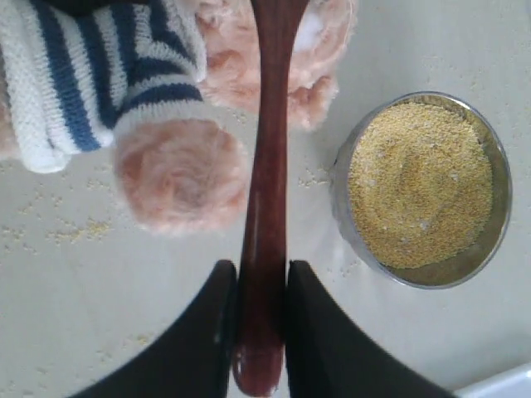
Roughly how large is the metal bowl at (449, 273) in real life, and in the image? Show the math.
Real size: about 13.6 cm
Edges: (421, 92), (421, 287)
Size in the image = 287 - 92 = 195 px
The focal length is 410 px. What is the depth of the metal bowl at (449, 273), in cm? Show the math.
Depth = focal length * real size / size in the image = 410 * 13.6 / 195 = 28.6 cm
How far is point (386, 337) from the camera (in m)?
0.346
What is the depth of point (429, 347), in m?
0.359
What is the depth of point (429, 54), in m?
0.367
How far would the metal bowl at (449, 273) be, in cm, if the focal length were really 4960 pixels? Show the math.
Depth = focal length * real size / size in the image = 4960 * 13.6 / 195 = 345.9 cm
